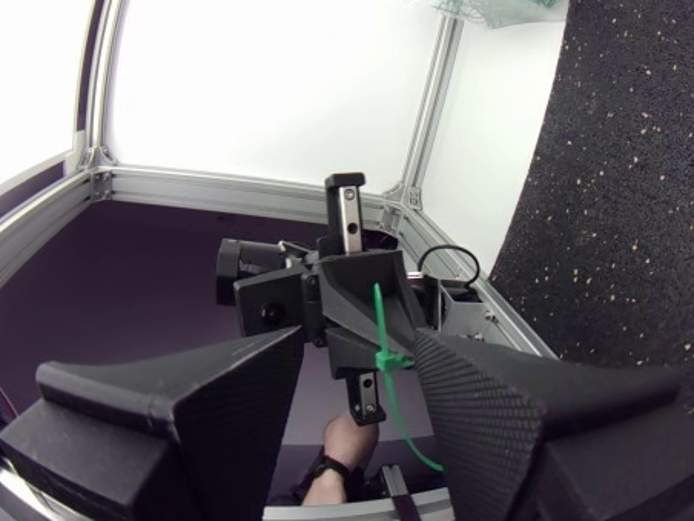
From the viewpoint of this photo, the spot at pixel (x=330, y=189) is 8.1 in away.
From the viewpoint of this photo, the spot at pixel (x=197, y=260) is 87.2 in away.
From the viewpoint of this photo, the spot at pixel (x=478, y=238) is 21.8 in away.
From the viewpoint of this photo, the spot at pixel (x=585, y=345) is 12.2 in away.
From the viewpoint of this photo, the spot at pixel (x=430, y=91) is 27.0 in away.
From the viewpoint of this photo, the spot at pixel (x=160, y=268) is 80.5 in away.
